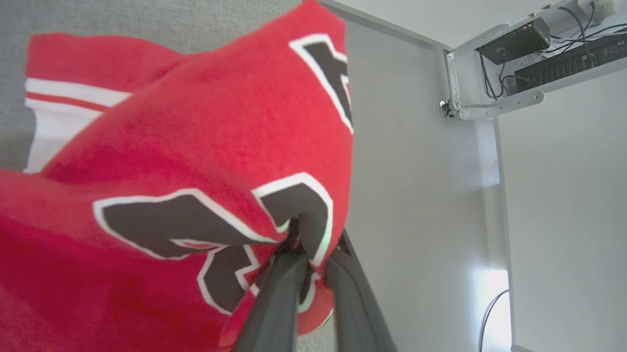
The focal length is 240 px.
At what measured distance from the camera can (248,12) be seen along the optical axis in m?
0.226

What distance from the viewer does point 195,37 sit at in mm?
192

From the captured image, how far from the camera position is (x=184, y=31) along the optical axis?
0.618ft
